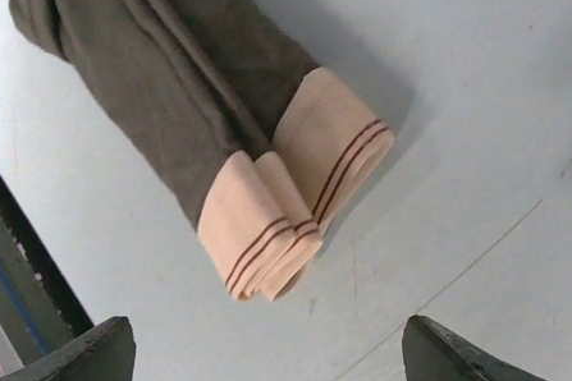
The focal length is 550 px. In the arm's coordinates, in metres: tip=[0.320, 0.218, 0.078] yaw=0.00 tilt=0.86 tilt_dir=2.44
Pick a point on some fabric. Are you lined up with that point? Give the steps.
Fabric: pixel (260, 139)
Where the gripper would land if it went straight down: (395, 258)
Offset right in the picture ≈ -0.039 m
Offset up in the picture ≈ 0.041 m
Picture right, in the arm's axes = (cos(yaw), sin(yaw)) = (cos(0.00), sin(0.00)) = (1.000, 0.000)
Picture up, in the arm's axes = (-sin(yaw), cos(yaw)) = (0.000, 1.000)
Move = offset right × picture right + offset up × picture up = -0.039 × (1.000, 0.000) + 0.041 × (0.000, 1.000) = (-0.039, 0.041) m
Target = tip + move = (0.320, 0.218) + (-0.039, 0.041) = (0.281, 0.259) m
Distance to move = √((-0.039)² + 0.041²) = 0.057 m
Lined up (within 0.02 m)? 0.057 ≥ 0.02, so no
